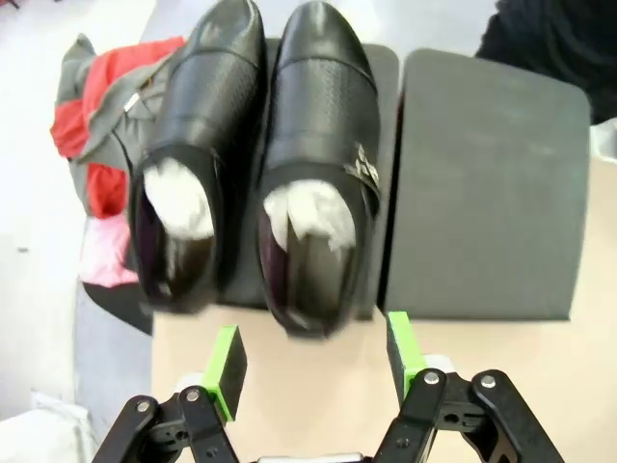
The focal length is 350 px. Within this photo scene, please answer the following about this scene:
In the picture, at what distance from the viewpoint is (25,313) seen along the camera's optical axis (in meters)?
1.32

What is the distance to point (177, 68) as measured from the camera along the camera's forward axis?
24.8 cm

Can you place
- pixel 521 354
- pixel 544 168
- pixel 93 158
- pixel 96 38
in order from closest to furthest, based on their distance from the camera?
pixel 544 168 < pixel 521 354 < pixel 93 158 < pixel 96 38

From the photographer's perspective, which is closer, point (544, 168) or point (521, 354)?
point (544, 168)

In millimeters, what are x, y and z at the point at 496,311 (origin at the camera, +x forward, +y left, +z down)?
(300, -180, 71)

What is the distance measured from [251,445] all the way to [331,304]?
10.17 inches

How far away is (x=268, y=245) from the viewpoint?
0.680 feet

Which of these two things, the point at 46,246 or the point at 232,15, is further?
the point at 46,246

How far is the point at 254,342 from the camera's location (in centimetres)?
37.0

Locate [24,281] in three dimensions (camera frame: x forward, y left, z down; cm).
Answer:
(135.0, 145.1, 22.4)

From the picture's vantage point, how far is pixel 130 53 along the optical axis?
533mm

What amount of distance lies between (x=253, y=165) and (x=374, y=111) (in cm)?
12.1

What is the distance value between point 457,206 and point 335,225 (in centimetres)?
14.9

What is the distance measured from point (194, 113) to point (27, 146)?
1996 mm

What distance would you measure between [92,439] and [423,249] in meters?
1.71

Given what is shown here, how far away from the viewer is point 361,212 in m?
0.22

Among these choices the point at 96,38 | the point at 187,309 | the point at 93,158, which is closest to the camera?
the point at 187,309

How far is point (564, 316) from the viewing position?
296mm

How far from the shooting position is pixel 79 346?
1.29 meters

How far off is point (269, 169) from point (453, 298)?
8.11 inches

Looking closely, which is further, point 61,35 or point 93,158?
point 61,35

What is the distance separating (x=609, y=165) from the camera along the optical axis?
375 millimetres

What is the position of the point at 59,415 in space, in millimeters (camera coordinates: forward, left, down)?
(1194, 1185, 842)
